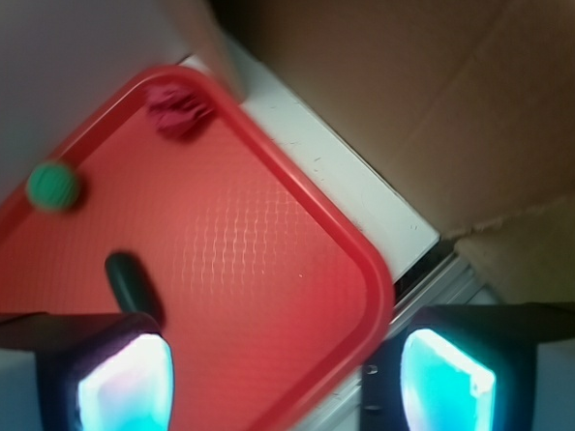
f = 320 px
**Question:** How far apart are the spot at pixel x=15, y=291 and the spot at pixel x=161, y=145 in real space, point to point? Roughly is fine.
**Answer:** about 196 millimetres

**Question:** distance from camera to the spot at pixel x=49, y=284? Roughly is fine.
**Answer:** about 271 millimetres

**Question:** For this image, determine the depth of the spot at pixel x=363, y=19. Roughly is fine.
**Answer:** about 161 millimetres

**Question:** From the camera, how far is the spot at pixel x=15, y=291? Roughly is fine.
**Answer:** about 272 millimetres

